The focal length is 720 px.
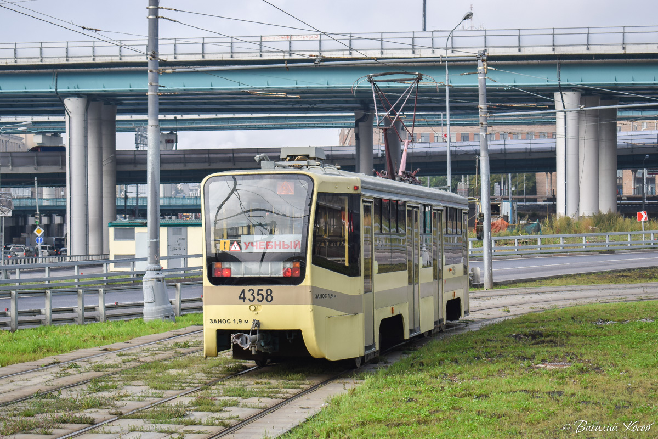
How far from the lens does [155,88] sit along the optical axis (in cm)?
1630

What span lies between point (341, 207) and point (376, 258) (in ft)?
4.11

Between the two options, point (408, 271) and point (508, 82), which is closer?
point (408, 271)

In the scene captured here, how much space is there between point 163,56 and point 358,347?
120 ft

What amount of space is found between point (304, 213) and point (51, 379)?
4369mm

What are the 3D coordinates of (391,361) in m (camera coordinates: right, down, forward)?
(1.01, 2.29, 11.68)

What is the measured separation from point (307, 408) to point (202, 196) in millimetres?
3660

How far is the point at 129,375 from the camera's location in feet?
34.2

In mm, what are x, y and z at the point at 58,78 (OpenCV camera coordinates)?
(-18011, -9398, 48219)

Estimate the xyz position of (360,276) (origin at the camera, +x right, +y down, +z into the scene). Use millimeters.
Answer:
(455, 819, 10453)

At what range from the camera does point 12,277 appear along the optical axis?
120ft

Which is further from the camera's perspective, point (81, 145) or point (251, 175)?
point (81, 145)

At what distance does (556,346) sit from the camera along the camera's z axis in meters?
11.9

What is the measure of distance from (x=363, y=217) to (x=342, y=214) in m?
0.52

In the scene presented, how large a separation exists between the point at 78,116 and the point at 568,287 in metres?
36.4

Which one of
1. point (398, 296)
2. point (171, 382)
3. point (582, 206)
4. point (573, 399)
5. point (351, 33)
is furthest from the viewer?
point (582, 206)

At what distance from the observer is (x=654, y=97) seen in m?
49.4

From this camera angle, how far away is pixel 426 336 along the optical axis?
576 inches

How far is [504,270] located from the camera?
3362 centimetres

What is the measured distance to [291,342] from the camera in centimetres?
1028

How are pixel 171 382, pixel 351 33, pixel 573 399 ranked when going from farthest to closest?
pixel 351 33 → pixel 171 382 → pixel 573 399

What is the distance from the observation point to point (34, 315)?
652 inches
